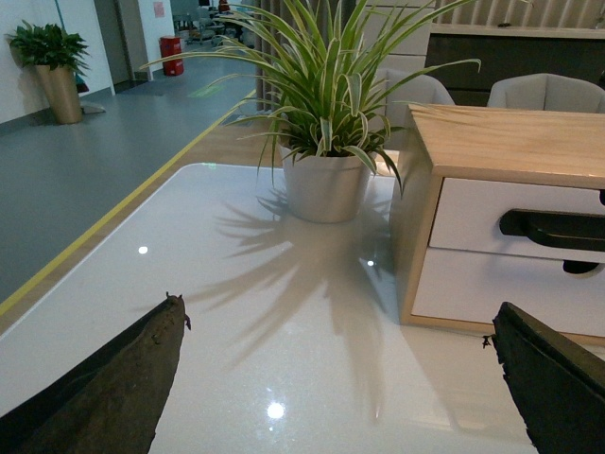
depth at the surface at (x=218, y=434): 34.8 centimeters
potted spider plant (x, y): (x=326, y=179)
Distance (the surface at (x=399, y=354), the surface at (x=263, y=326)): 16.4 centimeters
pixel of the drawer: (x=472, y=218)
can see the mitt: no
